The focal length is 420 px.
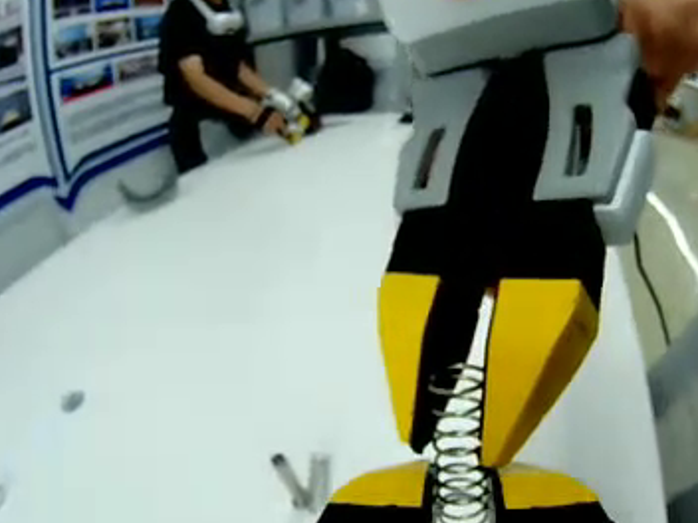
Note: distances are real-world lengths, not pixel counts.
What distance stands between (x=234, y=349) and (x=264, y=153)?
3.266 feet

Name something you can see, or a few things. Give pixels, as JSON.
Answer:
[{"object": "short metal spring", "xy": [463, 456]}]

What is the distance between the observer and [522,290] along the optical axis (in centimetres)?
9.0

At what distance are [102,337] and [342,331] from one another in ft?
1.17

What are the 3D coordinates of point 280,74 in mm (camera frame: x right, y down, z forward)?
(-661, -1599, 3388)

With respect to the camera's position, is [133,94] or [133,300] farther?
[133,94]

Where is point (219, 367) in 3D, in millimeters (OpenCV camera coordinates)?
(-146, 112, 436)

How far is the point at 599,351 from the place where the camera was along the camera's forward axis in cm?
35.2

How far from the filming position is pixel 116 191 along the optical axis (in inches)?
84.97

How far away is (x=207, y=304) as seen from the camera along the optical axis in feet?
1.81

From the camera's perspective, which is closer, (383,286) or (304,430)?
(383,286)

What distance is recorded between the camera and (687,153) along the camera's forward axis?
3.38m

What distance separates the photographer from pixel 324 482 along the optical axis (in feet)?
0.96

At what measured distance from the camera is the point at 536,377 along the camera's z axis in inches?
3.25

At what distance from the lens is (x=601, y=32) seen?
0.10 meters

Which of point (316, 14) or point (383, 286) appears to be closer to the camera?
point (383, 286)

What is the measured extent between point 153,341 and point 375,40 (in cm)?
249.1

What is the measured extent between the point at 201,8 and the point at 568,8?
1.46 meters
